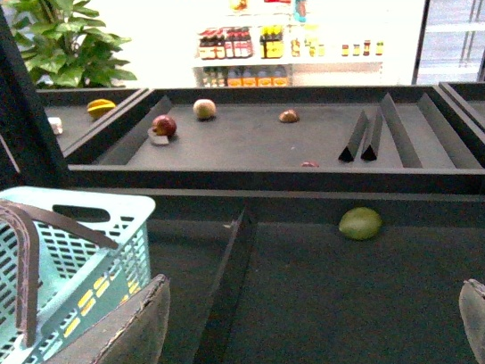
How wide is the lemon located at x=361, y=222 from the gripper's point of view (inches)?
3.6 in
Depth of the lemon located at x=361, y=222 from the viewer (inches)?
29.5 in
